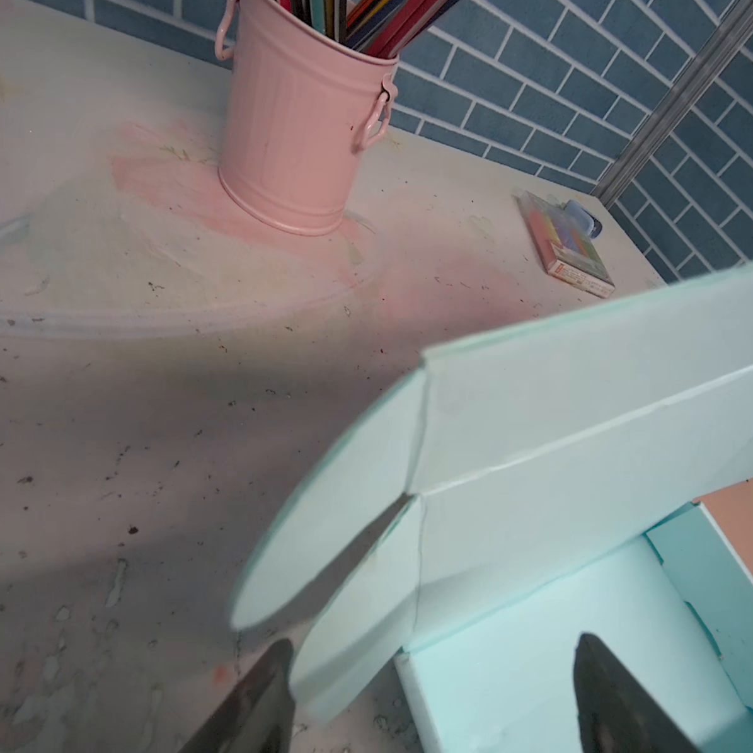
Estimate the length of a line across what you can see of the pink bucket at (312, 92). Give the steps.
Actual size: about 11.7 cm
Opposite edges: (238, 203), (321, 35)
Apparent size = sqrt((321 - 238)^2 + (203 - 35)^2) = 187 px
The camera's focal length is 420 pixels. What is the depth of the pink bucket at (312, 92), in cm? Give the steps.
Distance from the camera = focal length * actual size / apparent size = 420 * 11.7 / 187 = 26.3 cm
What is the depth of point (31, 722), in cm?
13.3
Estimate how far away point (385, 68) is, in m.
0.260
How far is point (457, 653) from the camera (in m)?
0.202
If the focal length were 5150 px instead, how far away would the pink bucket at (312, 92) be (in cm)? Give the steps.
Distance from the camera = focal length * actual size / apparent size = 5150 * 11.7 / 187 = 322.2 cm
